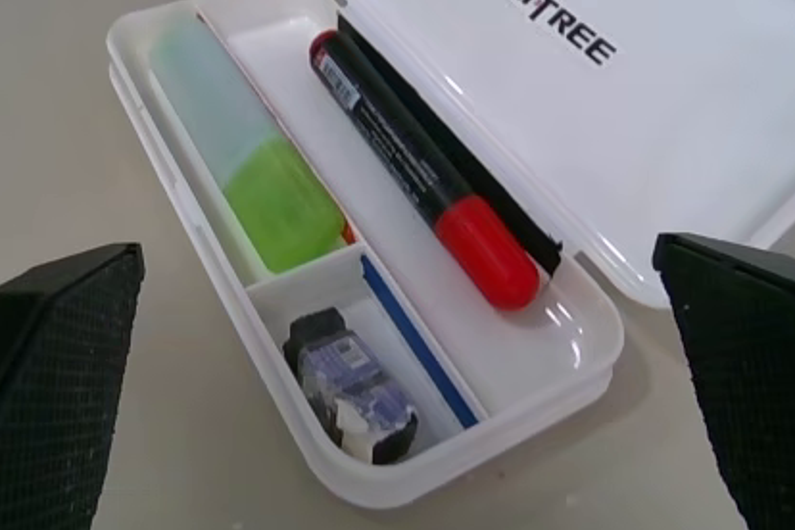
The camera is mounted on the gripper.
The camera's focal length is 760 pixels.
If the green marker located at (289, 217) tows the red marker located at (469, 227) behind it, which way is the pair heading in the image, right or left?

left

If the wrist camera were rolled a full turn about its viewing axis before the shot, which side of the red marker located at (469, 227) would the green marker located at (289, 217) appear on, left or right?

left

